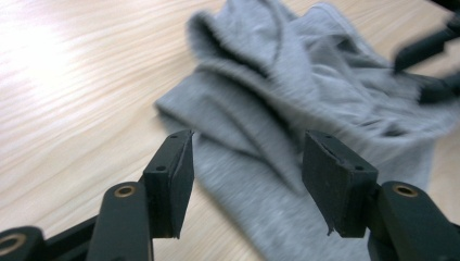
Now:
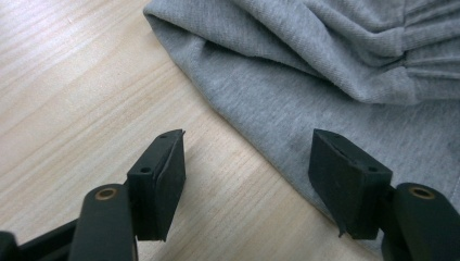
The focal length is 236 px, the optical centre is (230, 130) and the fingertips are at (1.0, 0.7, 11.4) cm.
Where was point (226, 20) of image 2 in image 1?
[218, 121]
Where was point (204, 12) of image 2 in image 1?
[203, 113]
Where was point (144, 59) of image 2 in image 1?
[149, 138]
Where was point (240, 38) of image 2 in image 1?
[227, 135]
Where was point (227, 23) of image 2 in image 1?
[219, 124]
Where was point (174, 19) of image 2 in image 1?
[179, 116]
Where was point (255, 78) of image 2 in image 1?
[236, 166]
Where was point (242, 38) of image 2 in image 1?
[229, 135]
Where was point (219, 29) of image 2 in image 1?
[212, 127]
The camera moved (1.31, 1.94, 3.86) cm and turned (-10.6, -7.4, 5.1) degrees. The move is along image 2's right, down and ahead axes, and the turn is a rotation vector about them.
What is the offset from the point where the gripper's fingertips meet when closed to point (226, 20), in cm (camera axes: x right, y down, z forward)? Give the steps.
Match in image 1: (218, 121)
Lens distortion: small
With the camera's turn undone = (218, 121) rotated by (10.6, 7.4, -5.1) degrees = (246, 76)
Shift in y = 76 − 20 = 56 px
Pixels from centre = 76 − 130 = -54 px
Depth = (focal length × move down − pixels from centre × move ahead) / shift = (236 × 1.94 − (-54) × 3.86) / 56 = (457.84 − (-208.44)) / 56 = 666.28 / 56 = 11.9 cm
Right of the camera = (x − centre x) × depth / focal length = (226 − 230) × 11.9 / 236 = -0.2 cm
Down from the camera = (y − centre y) × depth / focal length = (20 − 130) × 11.9 / 236 = -5.5 cm
Offset = (right, down, depth) − fingertips = (-0.2, -5.5, 11.9) − (1.0, 0.7, 11.4) = (-1.2, -6.2, 0.5) cm
Would the fingertips close on that exact spot? no
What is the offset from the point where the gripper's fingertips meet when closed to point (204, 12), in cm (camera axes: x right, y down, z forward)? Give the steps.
Match in image 1: (203, 113)
Lens distortion: small
With the camera's turn undone = (203, 113) rotated by (10.6, 7.4, -5.1) degrees = (230, 69)
Shift in y = 69 − 12 = 57 px
Pixels from centre = 69 − 130 = -61 px
Depth = (focal length × move down − pixels from centre × move ahead) / shift = (236 × 1.94 − (-61) × 3.86) / 57 = (457.84 − (-235.46)) / 57 = 693.3 / 57 = 12.2 cm
Right of the camera = (x − centre x) × depth / focal length = (204 − 230) × 12.2 / 236 = -1.3 cm
Down from the camera = (y − centre y) × depth / focal length = (12 − 130) × 12.2 / 236 = -6.1 cm
Offset = (right, down, depth) − fingertips = (-1.3, -6.1, 12.2) − (1.0, 0.7, 11.4) = (-2.3, -6.8, 0.8) cm
Would the fingertips close on that exact spot? no
